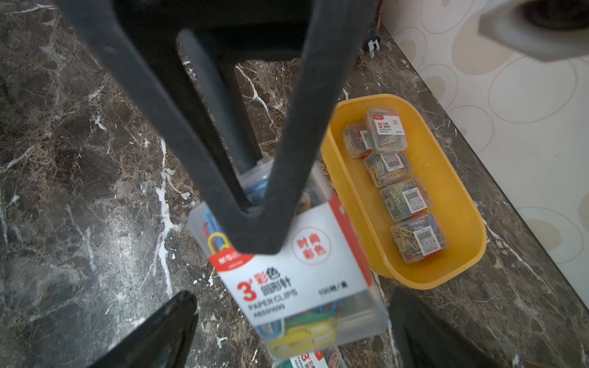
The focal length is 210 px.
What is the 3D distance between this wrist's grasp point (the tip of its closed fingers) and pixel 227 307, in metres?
0.182

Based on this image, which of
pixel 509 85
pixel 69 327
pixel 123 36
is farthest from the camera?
pixel 509 85

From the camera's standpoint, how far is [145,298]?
0.742 ft

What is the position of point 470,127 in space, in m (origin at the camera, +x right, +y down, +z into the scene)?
(0.374, -0.110, 0.435)

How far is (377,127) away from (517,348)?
348 mm

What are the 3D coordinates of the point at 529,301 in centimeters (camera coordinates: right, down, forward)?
(36.1, 17.1, 31.5)

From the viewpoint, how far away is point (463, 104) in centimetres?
43.5

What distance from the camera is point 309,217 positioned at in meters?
0.063

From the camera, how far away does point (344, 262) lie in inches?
2.67

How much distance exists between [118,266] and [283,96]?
1.050ft

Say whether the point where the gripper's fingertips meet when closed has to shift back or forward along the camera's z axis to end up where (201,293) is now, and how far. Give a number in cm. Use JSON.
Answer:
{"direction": "forward", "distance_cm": 14.2}

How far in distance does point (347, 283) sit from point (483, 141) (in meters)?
0.524

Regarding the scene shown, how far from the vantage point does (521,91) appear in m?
0.358

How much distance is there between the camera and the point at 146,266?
237 mm

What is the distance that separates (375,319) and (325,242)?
35 mm

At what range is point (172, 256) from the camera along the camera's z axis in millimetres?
245

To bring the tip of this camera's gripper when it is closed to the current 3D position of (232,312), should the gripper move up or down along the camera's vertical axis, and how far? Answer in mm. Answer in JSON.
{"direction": "down", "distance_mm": 88}

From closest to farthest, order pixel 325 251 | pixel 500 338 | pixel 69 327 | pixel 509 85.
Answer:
pixel 325 251
pixel 69 327
pixel 500 338
pixel 509 85

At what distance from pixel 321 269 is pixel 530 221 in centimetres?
55.0

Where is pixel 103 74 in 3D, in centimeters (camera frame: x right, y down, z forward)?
(-28.9, -15.3, 31.2)

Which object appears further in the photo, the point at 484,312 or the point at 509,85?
the point at 509,85

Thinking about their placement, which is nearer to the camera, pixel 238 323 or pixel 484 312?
pixel 238 323

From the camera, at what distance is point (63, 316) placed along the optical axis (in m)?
0.209

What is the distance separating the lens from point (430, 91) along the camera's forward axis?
1.575 feet

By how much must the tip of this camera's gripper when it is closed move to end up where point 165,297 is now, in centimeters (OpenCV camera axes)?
(-14.4, 6.9, 13.5)

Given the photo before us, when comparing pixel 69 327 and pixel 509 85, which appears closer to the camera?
pixel 69 327

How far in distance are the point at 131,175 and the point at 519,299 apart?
586 mm
